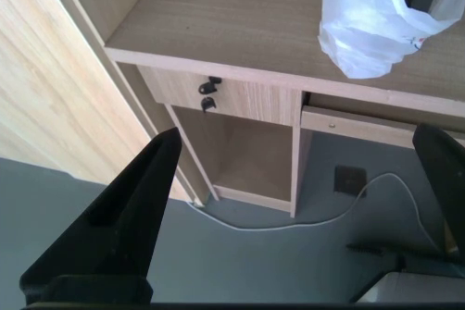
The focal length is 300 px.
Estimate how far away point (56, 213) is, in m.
1.145
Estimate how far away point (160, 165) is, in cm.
10.5
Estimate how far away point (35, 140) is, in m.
0.900
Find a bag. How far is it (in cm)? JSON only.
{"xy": [373, 31], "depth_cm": 36.2}
